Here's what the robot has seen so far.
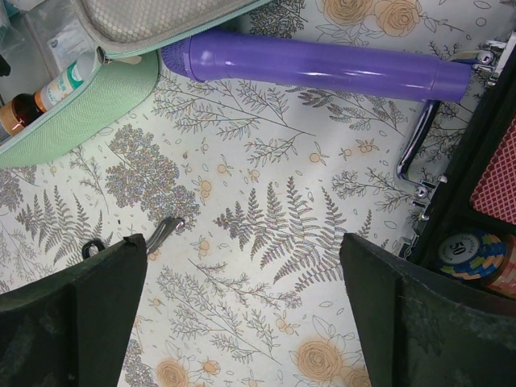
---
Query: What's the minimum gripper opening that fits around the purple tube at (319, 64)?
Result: It measures about 3.1 cm.
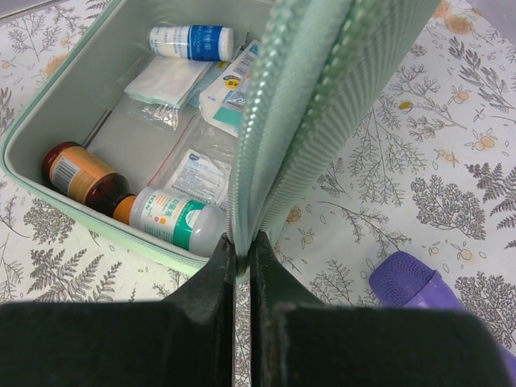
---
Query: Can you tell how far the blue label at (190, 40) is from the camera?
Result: Close to 34.8 cm.
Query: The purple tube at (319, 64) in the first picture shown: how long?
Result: Somewhere around 22.9 cm.
